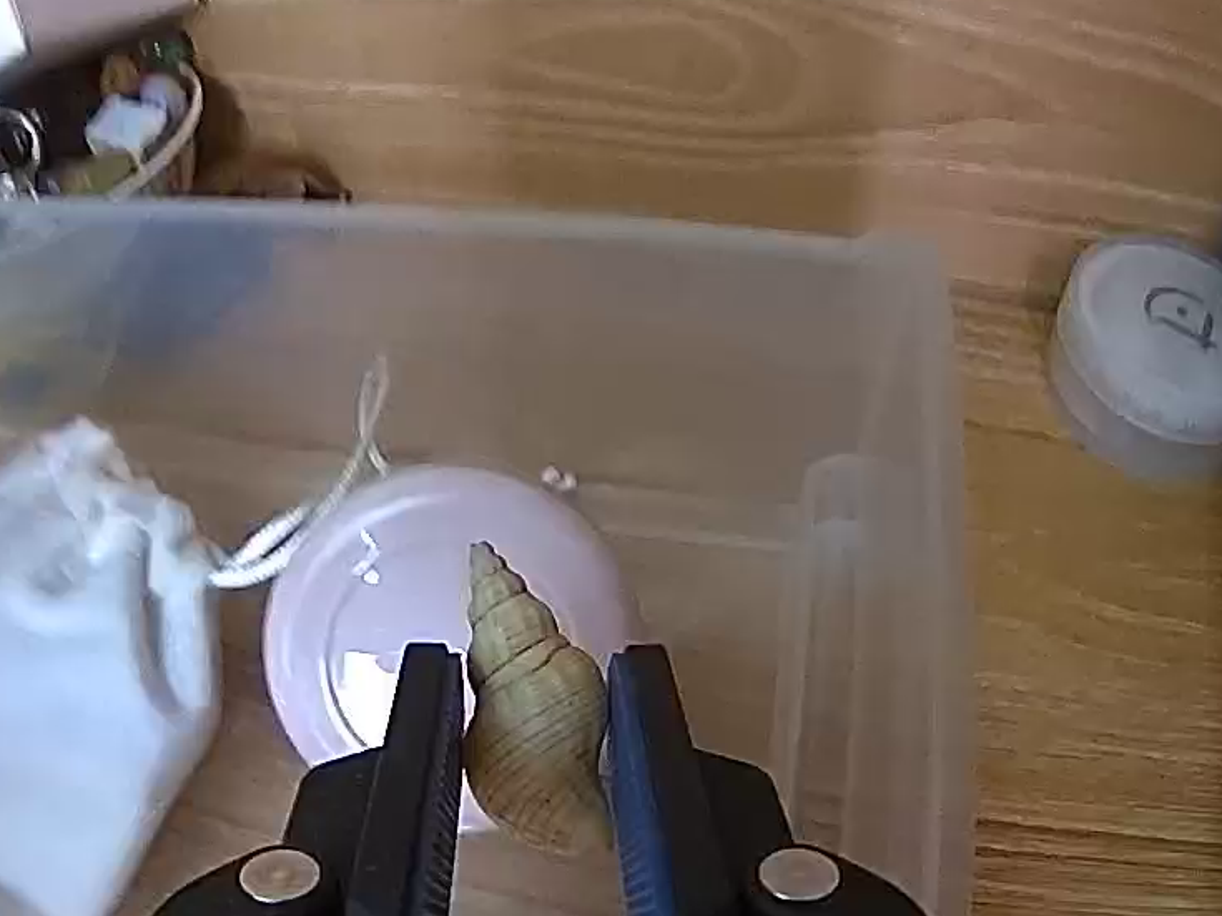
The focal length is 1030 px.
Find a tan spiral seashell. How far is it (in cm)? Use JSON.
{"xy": [534, 737], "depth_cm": 11.6}
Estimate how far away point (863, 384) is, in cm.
19.3
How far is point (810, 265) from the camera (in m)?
0.175
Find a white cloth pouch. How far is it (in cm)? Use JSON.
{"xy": [25, 722], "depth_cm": 15.9}
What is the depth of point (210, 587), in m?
0.178
